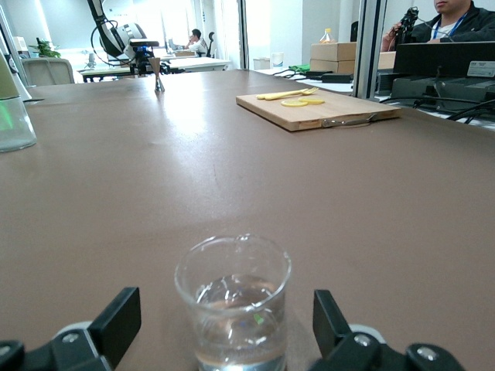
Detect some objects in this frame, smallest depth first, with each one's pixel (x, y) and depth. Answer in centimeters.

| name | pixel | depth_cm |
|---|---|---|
| clear glass cup | [233, 288] | 19.2 |
| clear glass cup | [17, 132] | 50.6 |
| wooden cutting board | [336, 107] | 61.4 |
| yellow lemon slice | [288, 103] | 65.0 |
| yellow lemon slice | [311, 100] | 65.1 |
| yellow fork | [273, 96] | 72.3 |
| cardboard box | [337, 52] | 120.5 |
| cardboard box | [315, 65] | 140.8 |
| clear plastic bottle | [327, 37] | 167.4 |
| gray mesh chair | [41, 71] | 226.8 |

